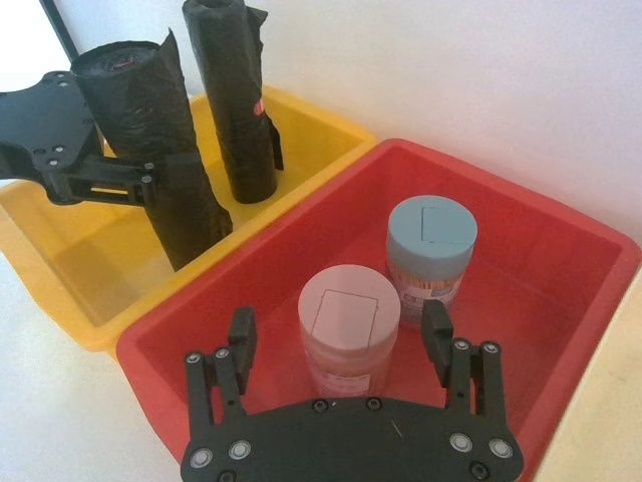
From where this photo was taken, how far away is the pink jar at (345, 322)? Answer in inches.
Maybe 7 in.
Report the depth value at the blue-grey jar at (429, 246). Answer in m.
I'd say 0.21 m.
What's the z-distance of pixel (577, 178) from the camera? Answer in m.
0.26 m from the camera.
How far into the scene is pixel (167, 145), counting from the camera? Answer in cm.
21 cm from the camera.
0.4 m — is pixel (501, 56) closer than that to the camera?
yes
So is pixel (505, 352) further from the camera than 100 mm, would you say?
yes
